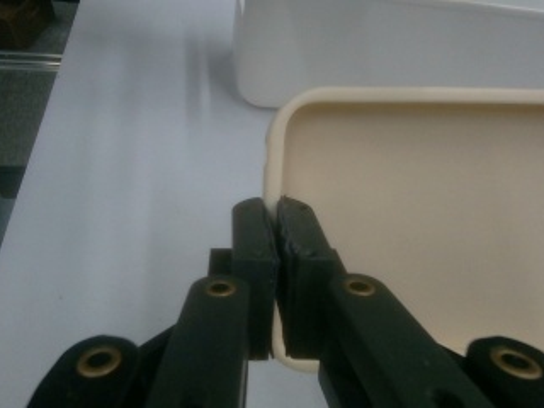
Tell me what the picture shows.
A black gripper is positioned over the edge of a shallow cream tray on a white table, with a white container behind it.
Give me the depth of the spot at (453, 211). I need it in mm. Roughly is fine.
105 mm.
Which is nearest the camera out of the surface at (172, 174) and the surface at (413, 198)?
The surface at (413, 198).
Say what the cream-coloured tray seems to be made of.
The cream-coloured tray seems to be made of plastic.
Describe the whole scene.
A black gripper with brass-coloured rings at its joints reaches in from the bottom of the view, its fingers close together at the left edge of a cream tray. The tray looks empty and sits on a smooth white surface, with a white container just beyond it. A darker floor area is visible past the table's edge at the upper left.
